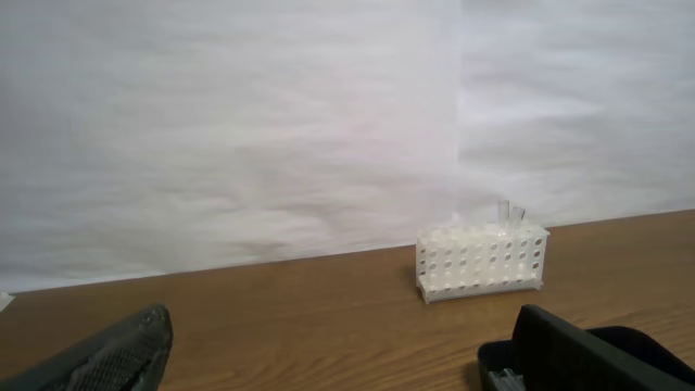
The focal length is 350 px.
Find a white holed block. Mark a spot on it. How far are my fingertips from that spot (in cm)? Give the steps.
Where the fingertips would meet: pixel (340, 326), depth ~ 9.6 cm
White holed block: pixel (479, 260), depth ~ 50.8 cm
Forward = object depth - fingertip depth = 50.8 - 9.6 = 41.2 cm
Right of the fingertips ~ 20.2 cm
Down from the fingertips ~ 5.6 cm
Total distance = sqrt(forward**2 + right**2 + down**2) = sqrt(41.2**2 + 20.2**2 + 5.6**2) = 46.2 cm
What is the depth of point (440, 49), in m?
0.576
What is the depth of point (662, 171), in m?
0.709
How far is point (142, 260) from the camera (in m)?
0.635
